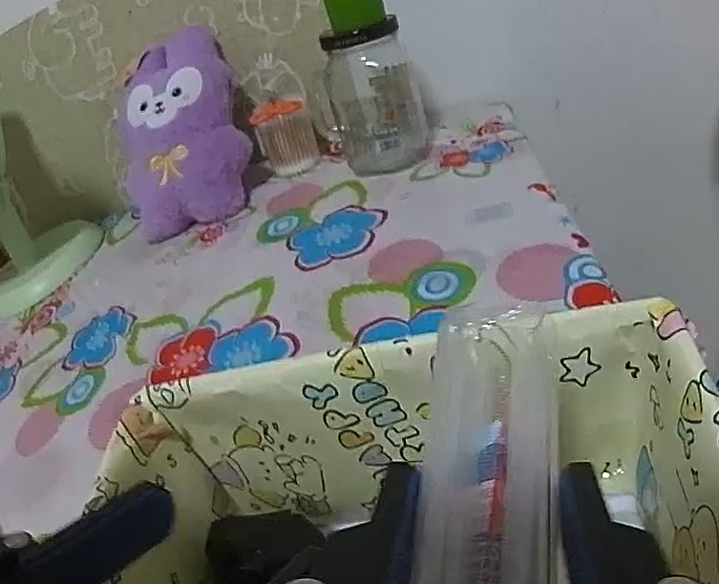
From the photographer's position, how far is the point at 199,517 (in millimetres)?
214

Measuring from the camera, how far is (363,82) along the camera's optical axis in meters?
0.51

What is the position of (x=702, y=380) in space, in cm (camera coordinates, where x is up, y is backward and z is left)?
(-2.4, -13.9, -9.2)

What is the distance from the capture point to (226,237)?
21.82 inches

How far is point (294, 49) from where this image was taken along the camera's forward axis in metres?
0.63

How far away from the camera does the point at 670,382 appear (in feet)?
0.51

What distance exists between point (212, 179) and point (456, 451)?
506mm

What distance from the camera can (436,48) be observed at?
2.054 feet

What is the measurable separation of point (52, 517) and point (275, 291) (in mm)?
230

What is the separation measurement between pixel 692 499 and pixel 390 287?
279mm

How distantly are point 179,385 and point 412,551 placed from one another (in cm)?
13.2

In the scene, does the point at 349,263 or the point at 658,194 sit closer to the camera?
the point at 349,263

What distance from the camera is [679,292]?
31.47 inches

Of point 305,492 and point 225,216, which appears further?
point 225,216

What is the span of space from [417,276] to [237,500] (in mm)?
213

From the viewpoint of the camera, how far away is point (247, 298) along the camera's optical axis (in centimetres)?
44.8

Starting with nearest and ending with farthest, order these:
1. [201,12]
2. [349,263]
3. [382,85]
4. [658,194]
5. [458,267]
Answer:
[458,267]
[349,263]
[382,85]
[201,12]
[658,194]

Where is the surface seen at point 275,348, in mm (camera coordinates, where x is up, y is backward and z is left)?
(-36, -385, 56)

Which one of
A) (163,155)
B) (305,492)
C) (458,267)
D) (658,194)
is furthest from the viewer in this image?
(658,194)

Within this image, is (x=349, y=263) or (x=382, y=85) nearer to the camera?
(x=349, y=263)

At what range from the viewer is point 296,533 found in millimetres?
203

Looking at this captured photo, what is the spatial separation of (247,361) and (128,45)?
465 mm

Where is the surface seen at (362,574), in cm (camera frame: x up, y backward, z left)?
(-4.4, -8.4, 0.1)
